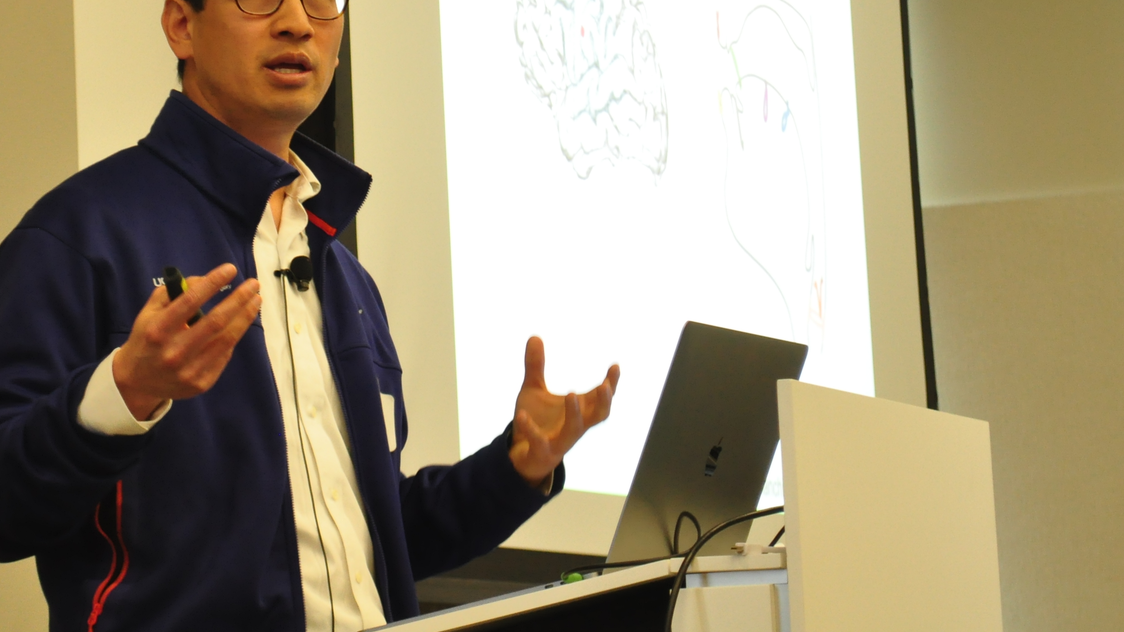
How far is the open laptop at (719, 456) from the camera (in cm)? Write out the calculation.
Opposite edges: (748, 333), (672, 555)
Physical span ~ 21.2 cm
Span in the image = sqrt((748 - 672)**2 + (555 - 333)**2) = 235 px
Focal length ~ 5220 px
Depth = focal length * physical span / span in the image = 5220 * 21.2 / 235 = 470.9 cm
